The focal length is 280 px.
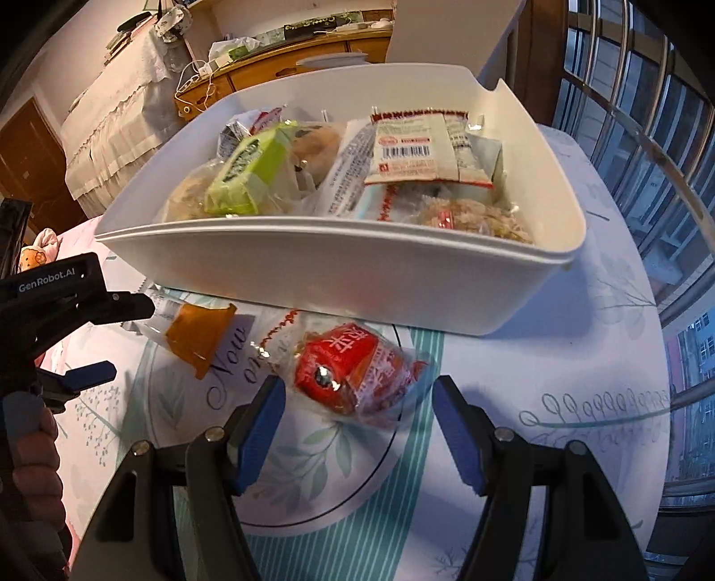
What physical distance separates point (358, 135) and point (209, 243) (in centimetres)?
12.8

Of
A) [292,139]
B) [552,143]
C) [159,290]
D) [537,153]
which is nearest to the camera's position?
[537,153]

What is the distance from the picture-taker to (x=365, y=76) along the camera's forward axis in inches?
7.98

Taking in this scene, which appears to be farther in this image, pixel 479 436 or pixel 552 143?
pixel 552 143

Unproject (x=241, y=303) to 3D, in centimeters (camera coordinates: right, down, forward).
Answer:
(-8.3, -0.3, 18.1)

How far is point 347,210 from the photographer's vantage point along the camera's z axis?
14.7 centimetres

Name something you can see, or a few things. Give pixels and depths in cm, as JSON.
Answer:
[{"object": "white bin", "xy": [358, 273], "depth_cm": 10.8}]

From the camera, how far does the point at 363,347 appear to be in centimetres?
12.7

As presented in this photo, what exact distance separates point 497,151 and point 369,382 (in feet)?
0.609

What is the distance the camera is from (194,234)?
0.104 m

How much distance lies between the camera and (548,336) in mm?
138

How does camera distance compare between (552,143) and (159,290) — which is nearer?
(159,290)

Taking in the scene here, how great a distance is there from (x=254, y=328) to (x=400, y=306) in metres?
0.098

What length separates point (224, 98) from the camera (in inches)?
9.01

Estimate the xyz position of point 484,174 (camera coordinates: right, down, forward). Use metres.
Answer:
(0.066, -0.069, 0.121)

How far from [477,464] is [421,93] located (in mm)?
297

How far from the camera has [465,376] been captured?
13.7 centimetres

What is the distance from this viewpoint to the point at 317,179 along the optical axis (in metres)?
0.185
